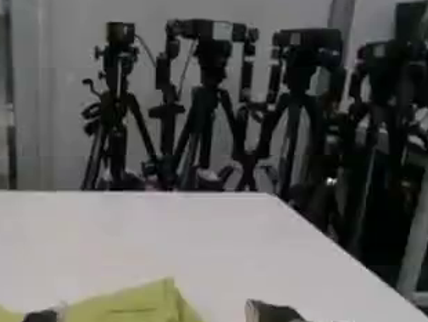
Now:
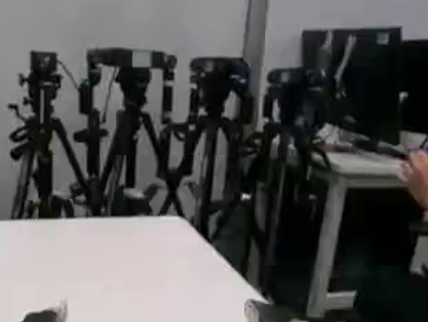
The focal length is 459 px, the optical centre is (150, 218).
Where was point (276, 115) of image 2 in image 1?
[366, 94]
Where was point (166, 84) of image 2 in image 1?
[246, 60]
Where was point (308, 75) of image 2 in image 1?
[409, 48]
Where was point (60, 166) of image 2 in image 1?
[133, 143]
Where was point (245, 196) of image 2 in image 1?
[330, 181]
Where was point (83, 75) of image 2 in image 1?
[160, 48]
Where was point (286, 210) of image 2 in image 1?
[374, 198]
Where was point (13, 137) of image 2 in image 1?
[85, 114]
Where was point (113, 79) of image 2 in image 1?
[191, 53]
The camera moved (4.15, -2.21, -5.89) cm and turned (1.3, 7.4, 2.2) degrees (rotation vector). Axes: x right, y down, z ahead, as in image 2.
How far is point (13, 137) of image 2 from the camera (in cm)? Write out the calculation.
Same point in image 1: (85, 114)
Lens distortion: small
With the camera's turn undone = (85, 114) rotated by (-1.3, -7.4, -2.2) degrees = (20, 126)
Parallax in y = 126 - 137 = -11 px
Pixels from centre = 126 - 218 = -92 px
Depth = (focal length · move down - pixels from centre · move ahead) / parallax = (459 · (-2.21) - (-92) · (-5.89)) / (-11) = (-1014.39 - 541.88) / (-11) = -1556.27 / (-11) = 141.5 cm
